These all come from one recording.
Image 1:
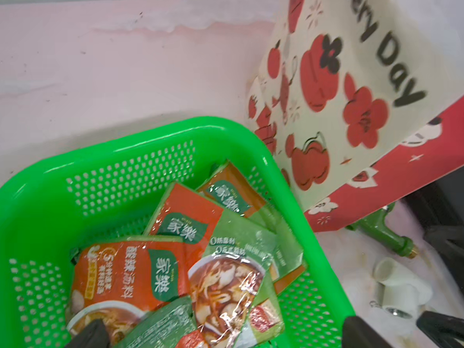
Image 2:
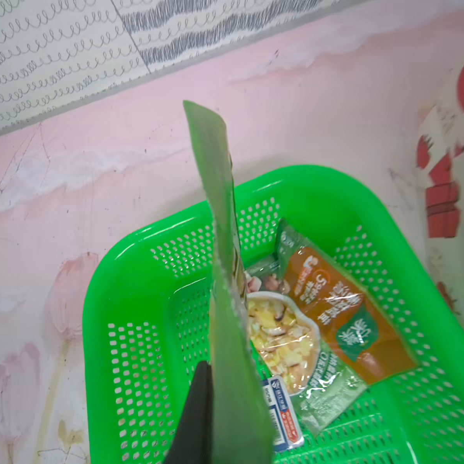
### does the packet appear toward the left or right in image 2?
right

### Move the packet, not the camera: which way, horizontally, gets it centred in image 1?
right

